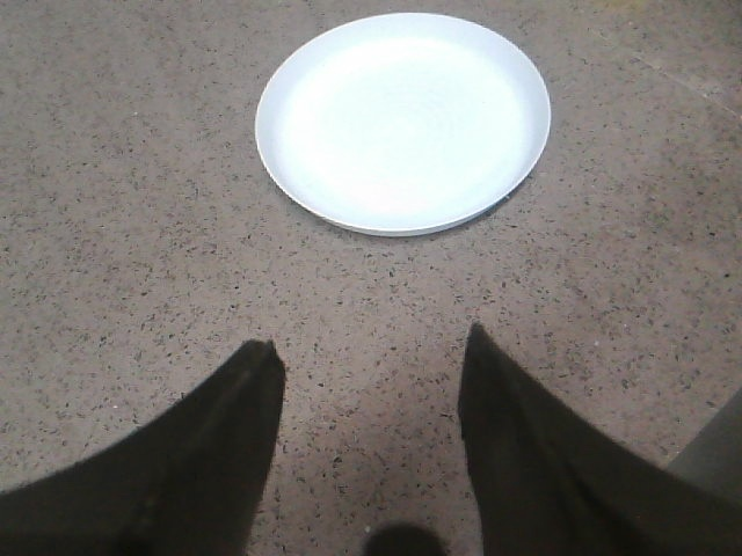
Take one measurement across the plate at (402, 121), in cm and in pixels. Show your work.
Physical size ≈ 18.2 cm
Opposite edges: (255, 123), (548, 123)
Apparent size = 548 - 255 = 293 px
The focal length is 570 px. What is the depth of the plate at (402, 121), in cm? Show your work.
Distance = focal length · physical size / apparent size = 570 · 18.2 / 293 = 35.4 cm
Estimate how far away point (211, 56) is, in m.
0.432
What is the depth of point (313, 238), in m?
0.336
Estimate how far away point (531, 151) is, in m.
0.340
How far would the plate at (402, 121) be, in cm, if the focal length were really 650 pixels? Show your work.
Distance = focal length · physical size / apparent size = 650 · 18.2 / 293 = 40.4 cm
